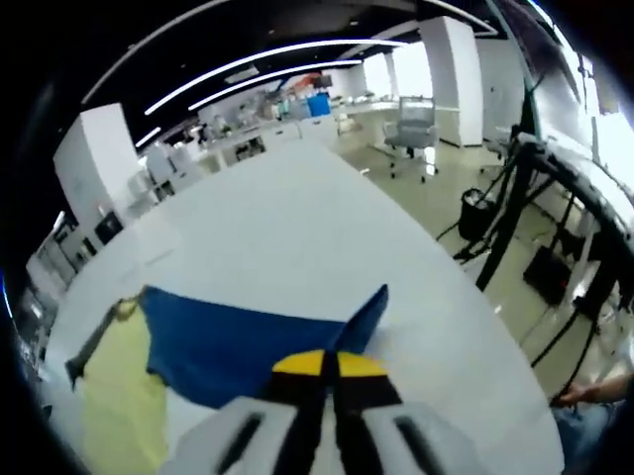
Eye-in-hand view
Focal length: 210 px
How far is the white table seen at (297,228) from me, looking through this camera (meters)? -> Roughly 0.338 meters.
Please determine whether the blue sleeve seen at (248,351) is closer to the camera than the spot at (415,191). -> Yes
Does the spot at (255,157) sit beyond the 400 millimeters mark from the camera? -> Yes
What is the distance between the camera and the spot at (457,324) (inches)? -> The depth is 6.6 inches.
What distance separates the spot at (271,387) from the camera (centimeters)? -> I'd estimate 7.0 centimeters.
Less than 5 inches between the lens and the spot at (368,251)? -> No
